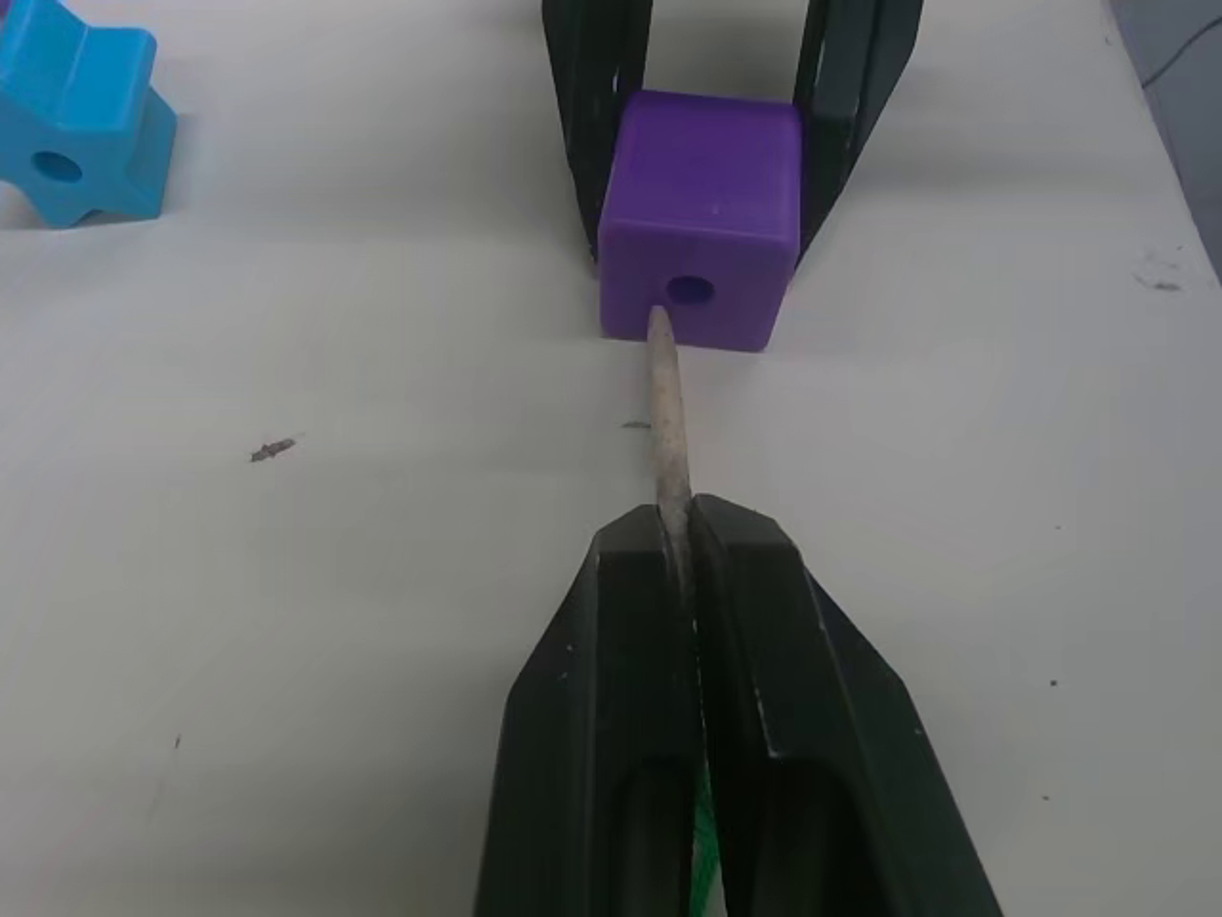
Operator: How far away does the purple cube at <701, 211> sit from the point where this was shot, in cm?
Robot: 10.8 cm
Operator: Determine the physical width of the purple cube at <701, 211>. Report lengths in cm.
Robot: 2.8 cm
